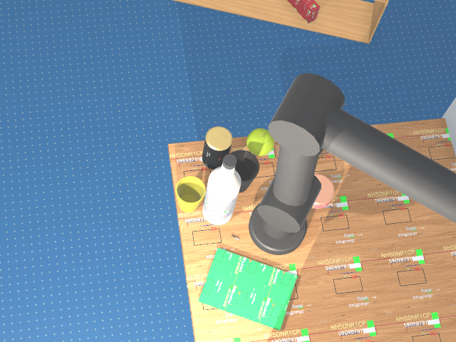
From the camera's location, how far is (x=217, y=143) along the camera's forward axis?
2.182m

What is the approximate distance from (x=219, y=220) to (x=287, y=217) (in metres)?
0.247

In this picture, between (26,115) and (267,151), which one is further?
(26,115)

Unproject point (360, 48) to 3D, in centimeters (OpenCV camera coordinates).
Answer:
(49.8, -46.1, 339.2)

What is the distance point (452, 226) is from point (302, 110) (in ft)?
2.638

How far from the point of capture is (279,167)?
1.881 meters

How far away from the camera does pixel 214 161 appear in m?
2.237

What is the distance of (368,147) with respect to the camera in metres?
1.673

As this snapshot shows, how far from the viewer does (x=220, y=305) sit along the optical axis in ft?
6.996

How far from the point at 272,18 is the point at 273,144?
1.229 m

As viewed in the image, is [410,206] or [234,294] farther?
[410,206]

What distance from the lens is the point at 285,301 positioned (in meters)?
2.153

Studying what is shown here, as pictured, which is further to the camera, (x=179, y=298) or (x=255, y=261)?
(x=179, y=298)

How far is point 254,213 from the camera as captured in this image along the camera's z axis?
87.04 inches

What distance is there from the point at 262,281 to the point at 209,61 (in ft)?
4.347

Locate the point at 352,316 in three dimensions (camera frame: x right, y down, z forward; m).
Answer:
(0.299, 0.351, 2.165)

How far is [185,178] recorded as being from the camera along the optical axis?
2.177 metres

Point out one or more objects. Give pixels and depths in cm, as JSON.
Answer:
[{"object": "can", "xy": [216, 147], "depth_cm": 217.8}, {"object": "bottle", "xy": [221, 192], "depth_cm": 204.9}]
